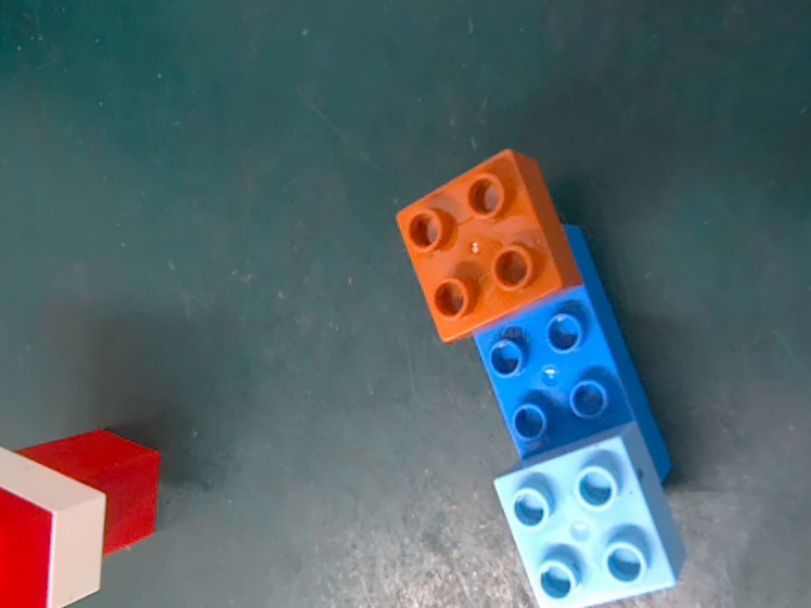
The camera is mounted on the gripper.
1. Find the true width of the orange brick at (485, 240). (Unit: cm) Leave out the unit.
3.4
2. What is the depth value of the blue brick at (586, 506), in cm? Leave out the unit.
15.9
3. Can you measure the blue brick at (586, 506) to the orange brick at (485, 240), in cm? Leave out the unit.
6.0
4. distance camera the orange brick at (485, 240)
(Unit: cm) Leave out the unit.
16.8
